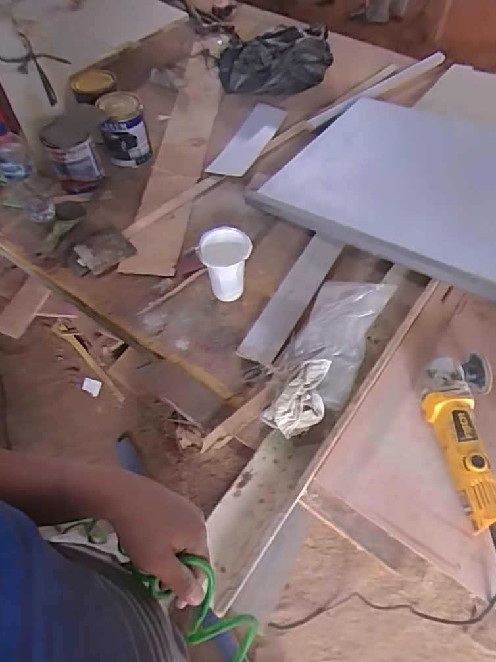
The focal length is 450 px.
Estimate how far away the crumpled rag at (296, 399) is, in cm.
71.2
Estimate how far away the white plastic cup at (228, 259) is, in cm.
82.8
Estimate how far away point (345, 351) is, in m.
0.78
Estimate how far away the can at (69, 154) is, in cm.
101.6
